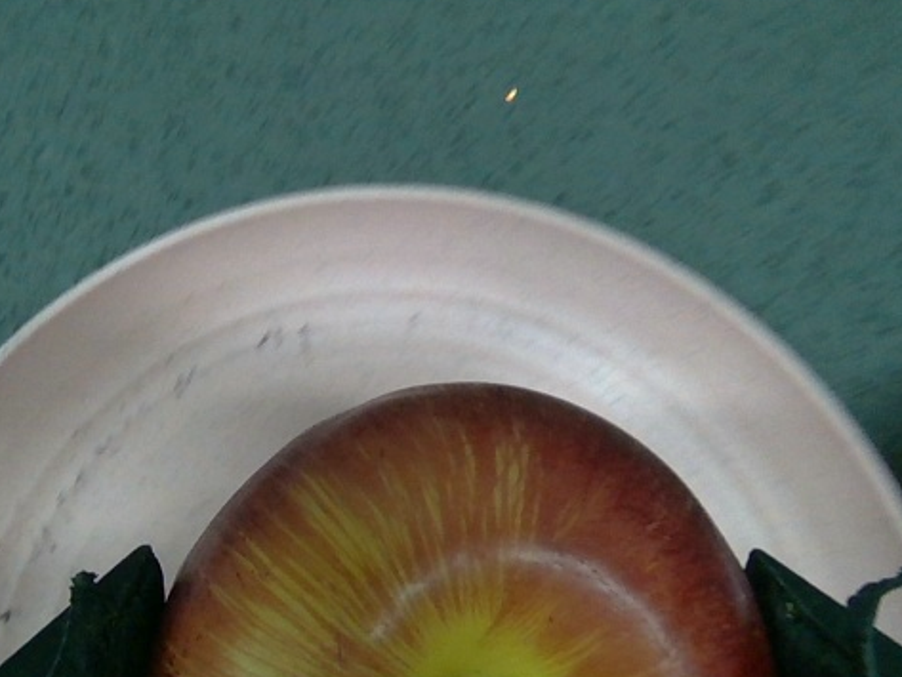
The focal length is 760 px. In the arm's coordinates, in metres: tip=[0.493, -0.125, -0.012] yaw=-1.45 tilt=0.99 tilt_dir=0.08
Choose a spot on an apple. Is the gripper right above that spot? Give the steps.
Apple: at (464, 653)
Where the gripper would land: (449, 578)
Gap right in the image ≈ -0.003 m
Gap up in the image ≈ -0.015 m
Image right, in the arm's axes = (cos(yaw), sin(yaw)) = (cos(-1.45), sin(-1.45)) = (0.121, -0.993)
Image up, in the arm's axes = (-sin(yaw), cos(yaw)) = (0.993, 0.121)
Move = gap right · image right + gap up · image up = -0.003 · (0.121, -0.993) + (-0.015) · (0.993, 0.121) = (-0.015, 0.001) m
Goal = tip + move = (0.493, -0.125) + (-0.015, 0.001) = (0.478, -0.124) m
Distance to move = √((-0.015)² + 0.001²) = 0.015 m
Lined up (within 0.02 m)? 0.015 < 0.02, so yes
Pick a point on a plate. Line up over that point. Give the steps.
Plate: at (117, 420)
Where the gripper would land: (449, 578)
Gap right in the image ≈ -0.063 m
Gap up in the image ≈ 0.048 m
Image right, in the arm's axes = (cos(yaw), sin(yaw)) = (cos(-1.45), sin(-1.45)) = (0.121, -0.993)
Image up, in the arm's axes = (-sin(yaw), cos(yaw)) = (0.993, 0.121)
Move = gap right · image right + gap up · image up = -0.063 · (0.121, -0.993) + 0.048 · (0.993, 0.121) = (0.040, 0.068) m
Goal = tip + move = (0.493, -0.125) + (0.040, 0.068) = (0.533, -0.057) m
Distance to move = √(0.040² + 0.068²) = 0.079 m
Lined up to begin with (within 0.02 m)? 0.079 ≥ 0.02, so no
